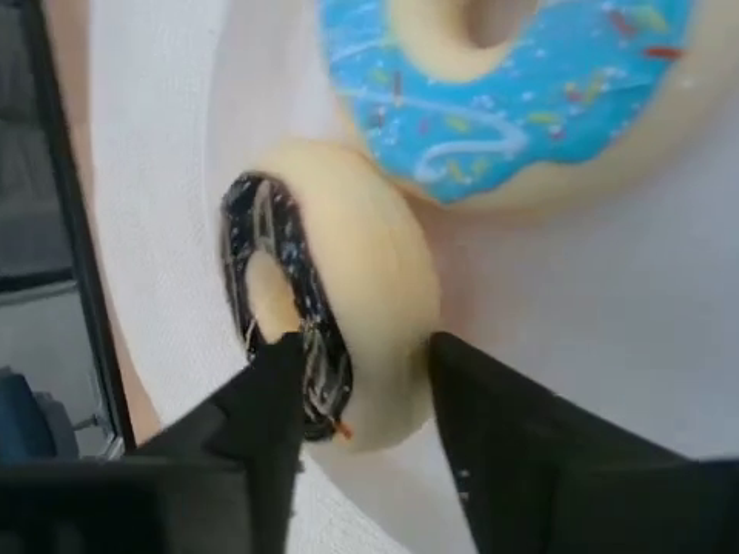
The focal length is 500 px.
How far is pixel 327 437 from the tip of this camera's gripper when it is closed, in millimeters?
22

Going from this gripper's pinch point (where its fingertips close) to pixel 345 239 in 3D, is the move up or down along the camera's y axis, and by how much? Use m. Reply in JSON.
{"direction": "up", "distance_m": 0.026}

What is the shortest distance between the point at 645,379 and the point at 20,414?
1815 millimetres

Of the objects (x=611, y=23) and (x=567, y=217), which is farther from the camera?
(x=567, y=217)

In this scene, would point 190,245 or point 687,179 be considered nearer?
point 687,179

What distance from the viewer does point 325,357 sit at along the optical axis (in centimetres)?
10.5

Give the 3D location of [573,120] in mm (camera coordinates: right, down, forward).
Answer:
(32, -24, 80)

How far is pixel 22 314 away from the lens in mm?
1789

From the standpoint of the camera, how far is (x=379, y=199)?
10.7 centimetres

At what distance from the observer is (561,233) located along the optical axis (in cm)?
11.5

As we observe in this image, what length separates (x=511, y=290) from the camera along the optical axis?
12.5 cm

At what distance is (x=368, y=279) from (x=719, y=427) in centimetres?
7.6

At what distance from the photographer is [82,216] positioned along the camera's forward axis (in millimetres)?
280

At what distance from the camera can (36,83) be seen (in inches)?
11.16

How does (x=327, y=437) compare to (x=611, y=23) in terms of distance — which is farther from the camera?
(x=327, y=437)

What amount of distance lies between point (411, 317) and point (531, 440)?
43 mm

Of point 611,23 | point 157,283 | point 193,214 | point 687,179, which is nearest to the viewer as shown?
point 611,23

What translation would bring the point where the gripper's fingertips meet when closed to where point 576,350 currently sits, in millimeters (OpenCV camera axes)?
(46, -2, 9)

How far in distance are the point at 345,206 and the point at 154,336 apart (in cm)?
17.6

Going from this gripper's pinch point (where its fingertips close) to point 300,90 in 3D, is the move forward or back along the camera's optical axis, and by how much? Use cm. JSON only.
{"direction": "forward", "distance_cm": 3.7}

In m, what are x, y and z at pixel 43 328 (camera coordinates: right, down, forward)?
(-1.255, 0.199, 1.805)

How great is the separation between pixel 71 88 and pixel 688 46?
298 mm

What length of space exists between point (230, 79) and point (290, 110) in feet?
0.10

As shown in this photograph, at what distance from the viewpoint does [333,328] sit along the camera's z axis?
103 mm

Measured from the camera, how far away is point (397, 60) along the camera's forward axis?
0.313ft

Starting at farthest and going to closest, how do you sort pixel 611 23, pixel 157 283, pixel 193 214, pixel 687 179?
pixel 157 283, pixel 193 214, pixel 687 179, pixel 611 23

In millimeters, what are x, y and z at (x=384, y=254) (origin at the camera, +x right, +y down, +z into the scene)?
(3, -5, 104)
